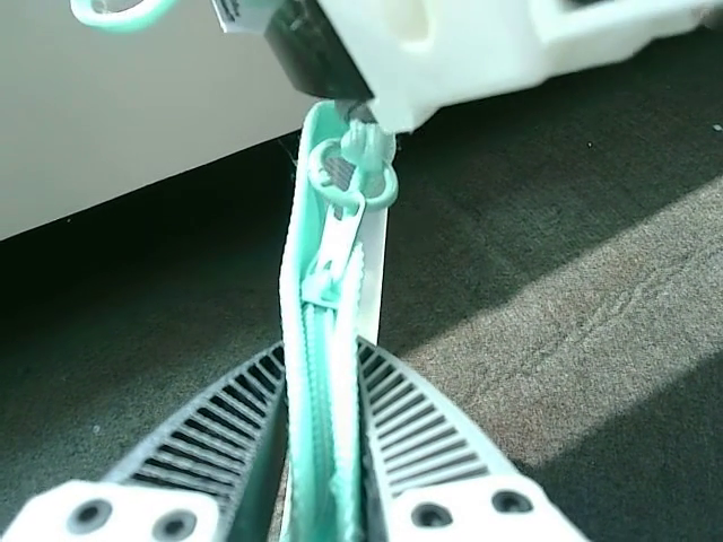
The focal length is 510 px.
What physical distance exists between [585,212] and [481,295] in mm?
124

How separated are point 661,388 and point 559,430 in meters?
0.074

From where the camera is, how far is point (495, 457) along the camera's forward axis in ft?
0.288

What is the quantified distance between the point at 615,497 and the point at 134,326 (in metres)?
0.324

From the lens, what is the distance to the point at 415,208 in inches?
16.86

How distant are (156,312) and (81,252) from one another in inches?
3.83

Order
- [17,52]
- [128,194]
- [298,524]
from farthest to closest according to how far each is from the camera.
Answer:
[128,194] → [17,52] → [298,524]

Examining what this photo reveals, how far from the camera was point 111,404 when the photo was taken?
1.066 feet

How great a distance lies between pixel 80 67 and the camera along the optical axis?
1.159 ft

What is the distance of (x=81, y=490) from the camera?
75 millimetres

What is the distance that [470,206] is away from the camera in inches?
16.80

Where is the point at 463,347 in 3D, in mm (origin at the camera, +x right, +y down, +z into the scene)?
(69, 53, 348)

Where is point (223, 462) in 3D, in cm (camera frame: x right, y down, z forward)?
(-2.4, 3.3, 8.9)

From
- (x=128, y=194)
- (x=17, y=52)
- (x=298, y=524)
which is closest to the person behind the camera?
(x=298, y=524)

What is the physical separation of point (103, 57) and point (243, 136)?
4.80 inches

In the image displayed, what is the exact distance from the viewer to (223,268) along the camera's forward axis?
0.394m

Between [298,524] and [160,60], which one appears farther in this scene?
[160,60]

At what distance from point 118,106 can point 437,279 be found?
0.891 ft

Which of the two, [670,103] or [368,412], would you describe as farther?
[670,103]

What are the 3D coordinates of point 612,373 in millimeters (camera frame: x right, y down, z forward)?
(163, 67, 333)

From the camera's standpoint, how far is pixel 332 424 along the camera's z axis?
4.28 inches

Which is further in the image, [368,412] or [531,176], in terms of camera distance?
[531,176]

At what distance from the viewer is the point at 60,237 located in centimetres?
42.3
